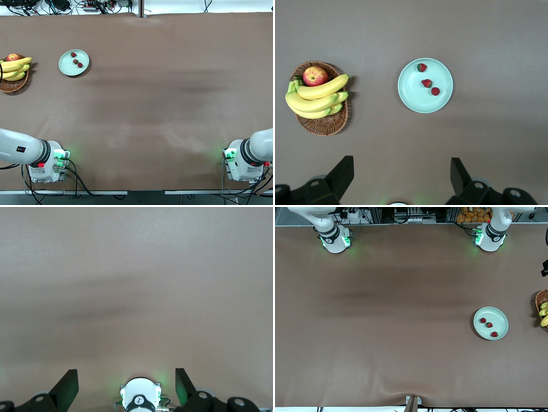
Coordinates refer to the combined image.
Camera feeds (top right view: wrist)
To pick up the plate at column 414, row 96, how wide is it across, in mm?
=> Roughly 199 millimeters.
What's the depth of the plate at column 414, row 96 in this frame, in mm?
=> 626 millimeters from the camera.
